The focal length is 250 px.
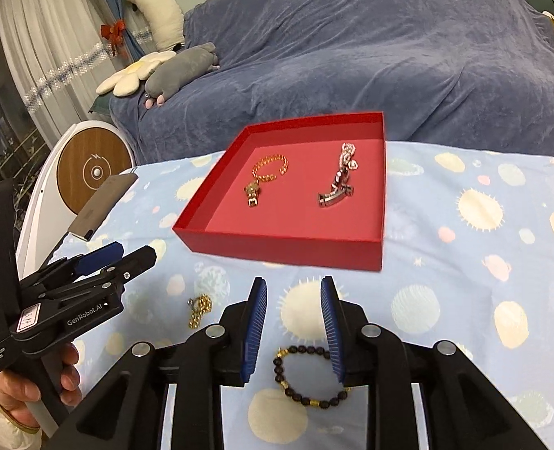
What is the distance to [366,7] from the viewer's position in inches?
28.67

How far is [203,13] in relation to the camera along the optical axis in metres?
1.114

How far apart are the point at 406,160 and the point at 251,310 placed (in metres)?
0.320

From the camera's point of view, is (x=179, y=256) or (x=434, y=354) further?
(x=179, y=256)

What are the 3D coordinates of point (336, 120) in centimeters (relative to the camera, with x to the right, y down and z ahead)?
(9.3, -16.3, 36.3)

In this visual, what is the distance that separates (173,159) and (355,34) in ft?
3.310

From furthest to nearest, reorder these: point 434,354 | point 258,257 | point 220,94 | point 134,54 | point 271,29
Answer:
point 134,54 > point 271,29 > point 220,94 > point 258,257 > point 434,354

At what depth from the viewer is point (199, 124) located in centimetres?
94.4

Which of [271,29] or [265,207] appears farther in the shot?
[271,29]

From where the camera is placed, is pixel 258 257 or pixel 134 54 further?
pixel 134 54

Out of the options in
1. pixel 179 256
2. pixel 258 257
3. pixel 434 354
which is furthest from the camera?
pixel 179 256

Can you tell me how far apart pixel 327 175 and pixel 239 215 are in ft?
0.444

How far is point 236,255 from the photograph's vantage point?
287 millimetres

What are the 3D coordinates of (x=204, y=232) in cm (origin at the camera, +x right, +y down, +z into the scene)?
(-8.0, 0.9, 26.9)

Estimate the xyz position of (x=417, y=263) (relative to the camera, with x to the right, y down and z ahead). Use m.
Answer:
(0.139, 0.039, 0.219)

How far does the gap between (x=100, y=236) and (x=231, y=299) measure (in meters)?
0.378

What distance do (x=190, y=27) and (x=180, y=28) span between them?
139mm

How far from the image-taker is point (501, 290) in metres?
0.162

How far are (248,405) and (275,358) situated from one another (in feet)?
0.171

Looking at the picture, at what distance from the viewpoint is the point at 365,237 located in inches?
10.16

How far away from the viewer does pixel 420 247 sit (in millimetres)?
227

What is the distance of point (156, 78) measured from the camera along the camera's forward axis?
988mm

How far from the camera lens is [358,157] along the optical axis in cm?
34.6
